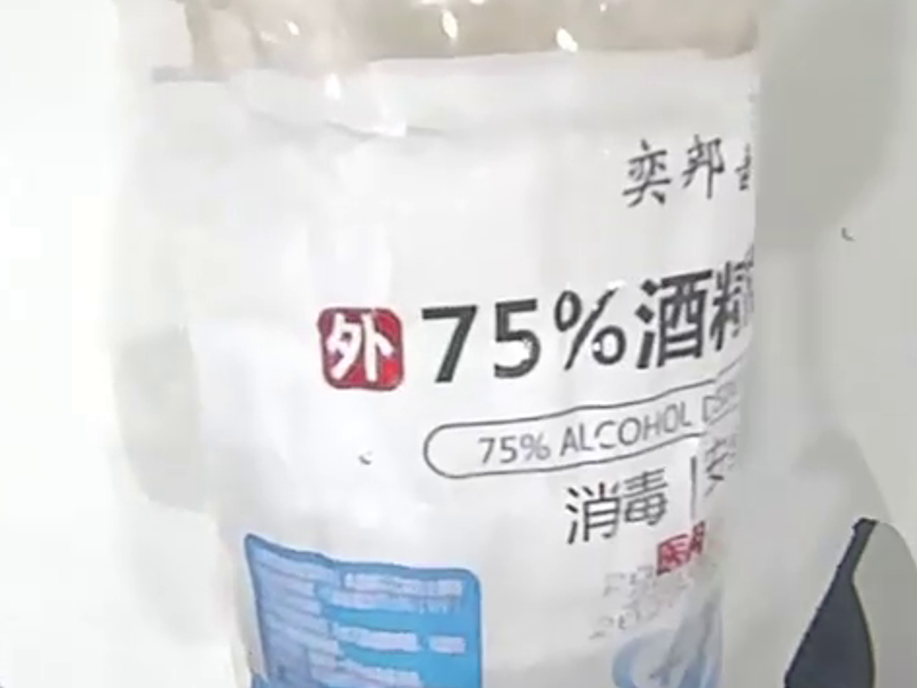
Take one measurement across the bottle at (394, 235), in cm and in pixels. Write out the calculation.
Actual size ≈ 5.2 cm
Opposite edges: (179, 235), (752, 235)
Size in pixels = 752 - 179 = 573 px
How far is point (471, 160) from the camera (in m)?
0.07
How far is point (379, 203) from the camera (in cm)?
7.4
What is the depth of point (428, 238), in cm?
7.5
